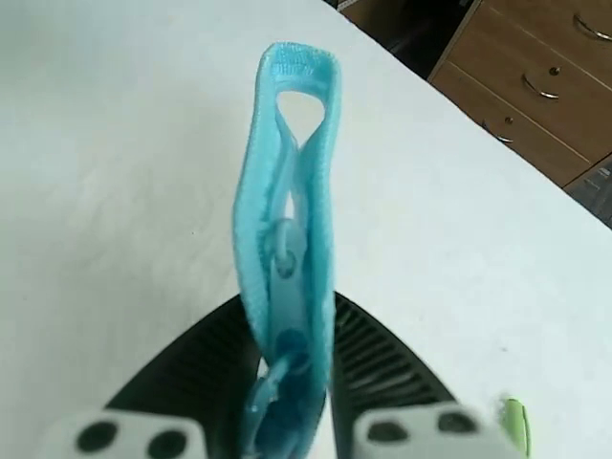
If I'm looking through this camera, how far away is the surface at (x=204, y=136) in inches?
In camera coordinates, the surface at (x=204, y=136) has a depth of 15.4 inches.
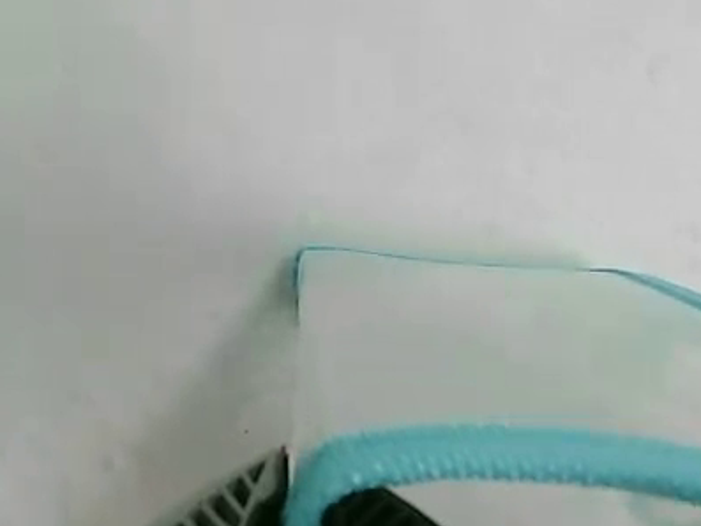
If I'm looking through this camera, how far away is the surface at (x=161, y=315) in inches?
In camera coordinates, the surface at (x=161, y=315) has a depth of 10.6 inches.
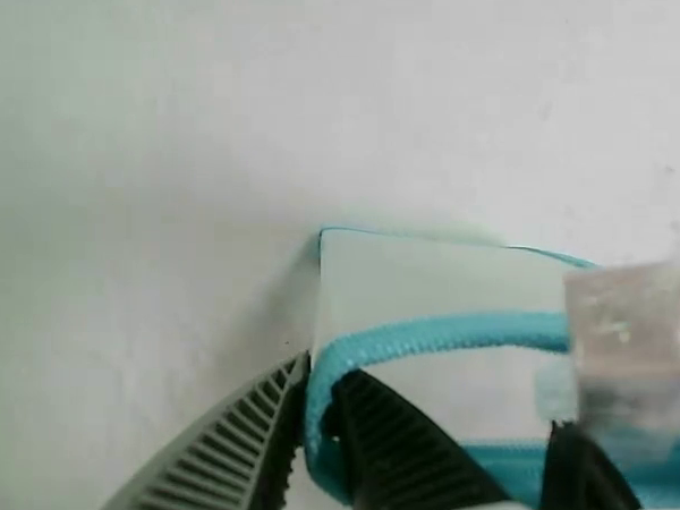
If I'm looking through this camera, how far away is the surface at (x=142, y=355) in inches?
In camera coordinates, the surface at (x=142, y=355) has a depth of 10.7 inches.
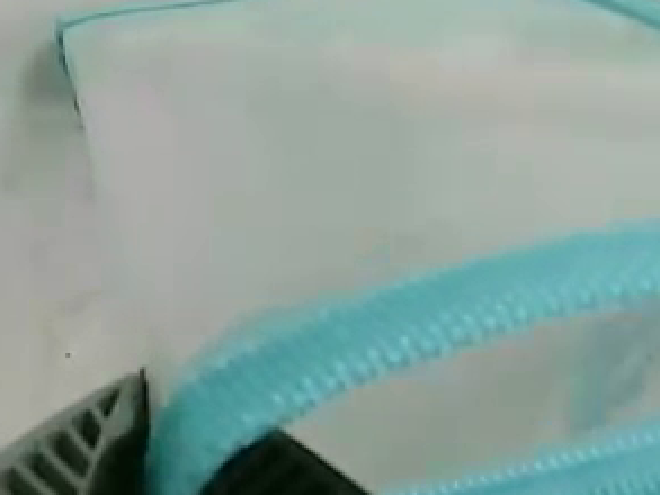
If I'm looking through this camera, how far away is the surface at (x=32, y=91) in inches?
In camera coordinates, the surface at (x=32, y=91) has a depth of 10.1 inches.
